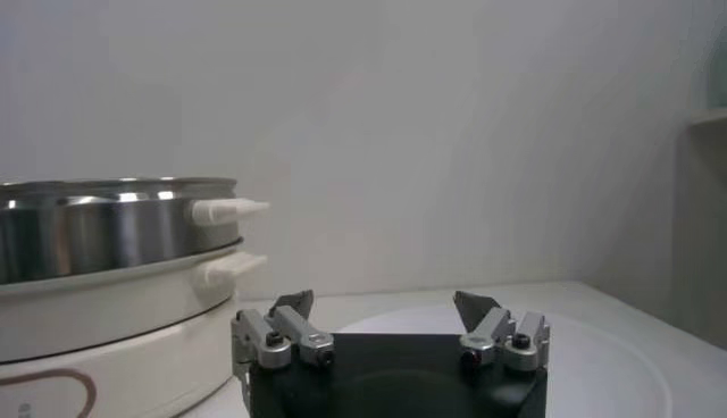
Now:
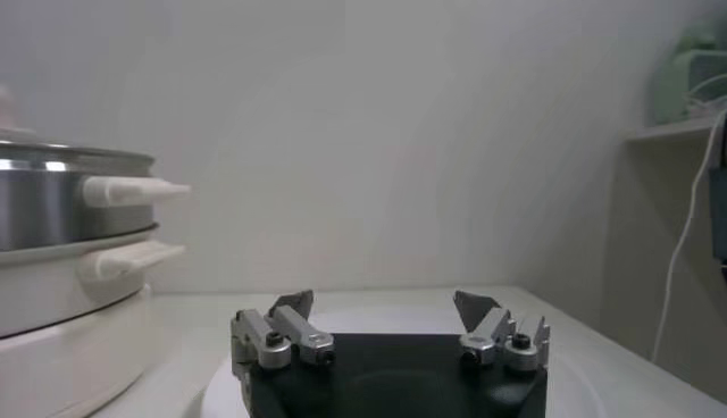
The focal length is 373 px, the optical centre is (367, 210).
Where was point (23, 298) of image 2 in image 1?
[155, 302]
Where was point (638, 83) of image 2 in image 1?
[698, 63]
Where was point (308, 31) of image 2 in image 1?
[355, 50]
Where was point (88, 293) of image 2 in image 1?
[198, 298]
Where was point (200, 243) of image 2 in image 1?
[269, 253]
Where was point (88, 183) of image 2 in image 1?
[195, 206]
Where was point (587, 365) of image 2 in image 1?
[656, 355]
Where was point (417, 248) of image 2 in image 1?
[472, 247]
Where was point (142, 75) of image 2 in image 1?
[212, 106]
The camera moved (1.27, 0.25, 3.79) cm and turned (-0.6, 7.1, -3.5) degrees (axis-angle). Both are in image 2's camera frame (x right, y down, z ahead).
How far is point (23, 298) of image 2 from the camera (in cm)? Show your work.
Match in image 1: (155, 302)
Lens distortion: small
With the camera's turn undone = (155, 302) rotated by (0.6, -7.1, 3.5) degrees = (84, 290)
Parallax in x = 84 - 23 = 61 px
Pixels from centre = 84 - 367 = -283 px
Depth = (focal length × move right - pixels from centre × move ahead) / parallax = (373 × 1.27 - (-283) × 3.79) / 61 = (473.71 - (-1072.57)) / 61 = 1546.28 / 61 = 25.3 cm
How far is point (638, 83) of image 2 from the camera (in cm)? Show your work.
Match in image 1: (698, 63)
Lens distortion: small
With the camera's turn undone = (698, 63) rotated by (0.6, -7.1, 3.5) degrees = (632, 90)
Parallax in y = 90 - 83 = 7 px, too small to triangulate
Depth by eye ≈ 70.9 cm
